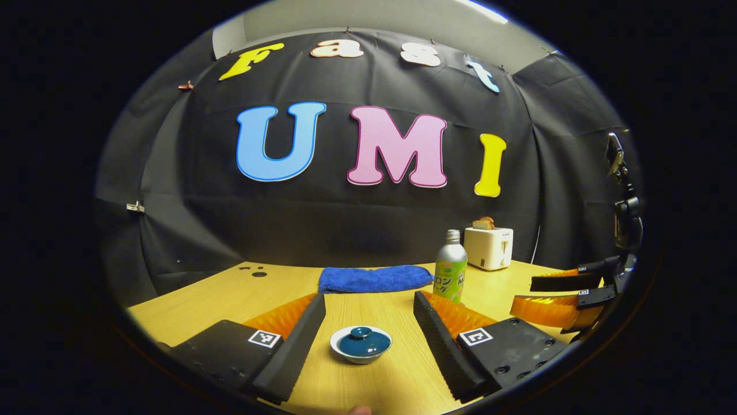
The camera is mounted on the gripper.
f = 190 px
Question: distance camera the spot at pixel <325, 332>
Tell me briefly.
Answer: The z-distance from the camera to the spot at pixel <325, 332> is 26.5 cm.

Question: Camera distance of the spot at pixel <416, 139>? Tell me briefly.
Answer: Seen from the camera, the spot at pixel <416, 139> lies at a depth of 60.8 cm.

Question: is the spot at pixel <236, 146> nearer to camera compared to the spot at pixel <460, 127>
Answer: Yes

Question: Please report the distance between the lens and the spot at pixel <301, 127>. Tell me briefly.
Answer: Relative to the camera, the spot at pixel <301, 127> sits at a depth of 54.4 cm.

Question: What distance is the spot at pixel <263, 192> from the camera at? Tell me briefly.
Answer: The estimated depth of the spot at pixel <263, 192> from the camera is 56.4 cm.

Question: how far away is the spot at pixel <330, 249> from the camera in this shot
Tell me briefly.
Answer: The estimated depth of the spot at pixel <330, 249> from the camera is 65.0 cm.

